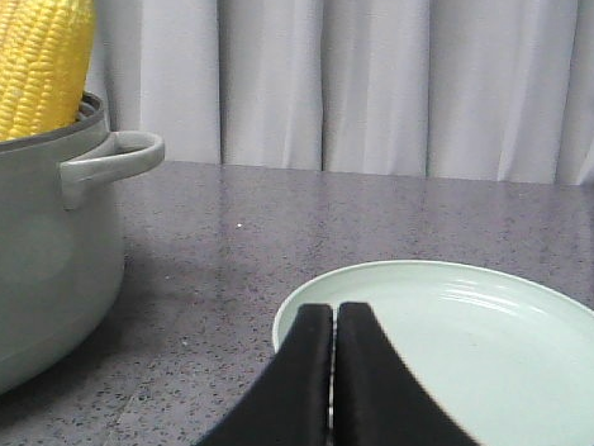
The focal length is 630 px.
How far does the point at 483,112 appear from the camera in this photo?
2.399 feet

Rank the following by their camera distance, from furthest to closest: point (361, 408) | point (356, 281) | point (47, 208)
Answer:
point (356, 281) → point (47, 208) → point (361, 408)

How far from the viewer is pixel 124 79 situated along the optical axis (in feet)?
2.506

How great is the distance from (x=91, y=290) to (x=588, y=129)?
0.606m

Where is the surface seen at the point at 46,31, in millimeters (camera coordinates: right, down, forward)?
(-133, -103, 342)

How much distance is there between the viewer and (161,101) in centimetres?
75.5

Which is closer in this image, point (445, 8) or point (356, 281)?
point (356, 281)

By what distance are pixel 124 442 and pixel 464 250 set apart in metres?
0.332

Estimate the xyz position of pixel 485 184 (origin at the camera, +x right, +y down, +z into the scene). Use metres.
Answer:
(0.226, -0.046, 0.734)

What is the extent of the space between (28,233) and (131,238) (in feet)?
0.807

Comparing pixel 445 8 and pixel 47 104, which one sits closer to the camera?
pixel 47 104

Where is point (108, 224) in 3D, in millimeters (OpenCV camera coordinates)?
(-105, 1, 361)

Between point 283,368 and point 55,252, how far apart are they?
25.4cm

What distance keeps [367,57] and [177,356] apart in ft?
1.540

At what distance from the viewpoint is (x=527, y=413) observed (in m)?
0.317

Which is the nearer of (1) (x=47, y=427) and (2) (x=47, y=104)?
(1) (x=47, y=427)

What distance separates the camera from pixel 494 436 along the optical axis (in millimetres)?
303

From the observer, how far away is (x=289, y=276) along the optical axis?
1.576 feet

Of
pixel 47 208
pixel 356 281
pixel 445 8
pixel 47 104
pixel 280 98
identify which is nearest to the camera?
pixel 47 208

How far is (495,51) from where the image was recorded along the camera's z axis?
0.705m

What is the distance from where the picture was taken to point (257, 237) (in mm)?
554

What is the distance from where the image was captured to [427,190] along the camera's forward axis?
2.294 feet

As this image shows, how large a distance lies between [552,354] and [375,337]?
298 millimetres
